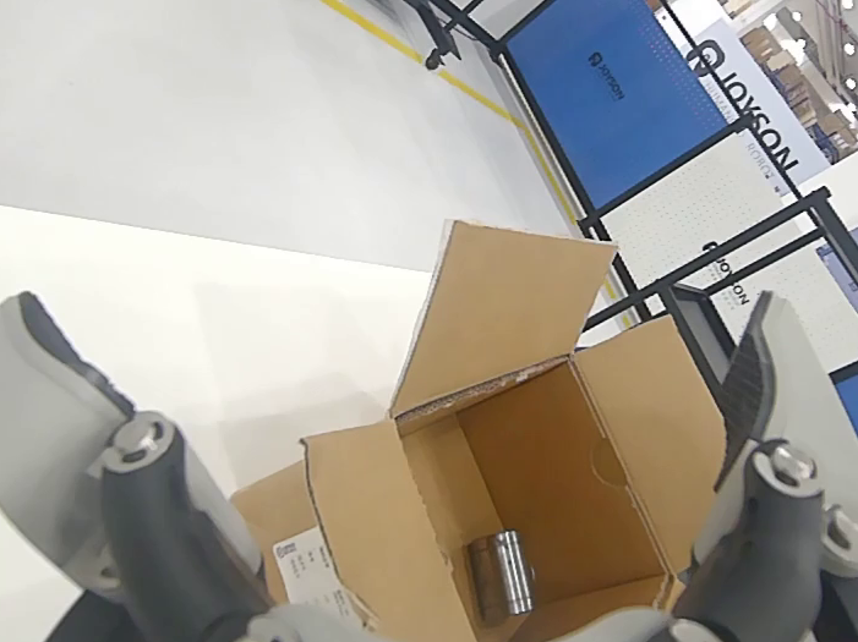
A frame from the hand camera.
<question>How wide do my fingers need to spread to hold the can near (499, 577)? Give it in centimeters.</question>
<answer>6 centimeters</answer>
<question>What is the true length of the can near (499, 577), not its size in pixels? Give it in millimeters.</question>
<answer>87 millimeters</answer>
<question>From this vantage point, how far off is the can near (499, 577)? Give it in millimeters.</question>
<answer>538 millimeters</answer>
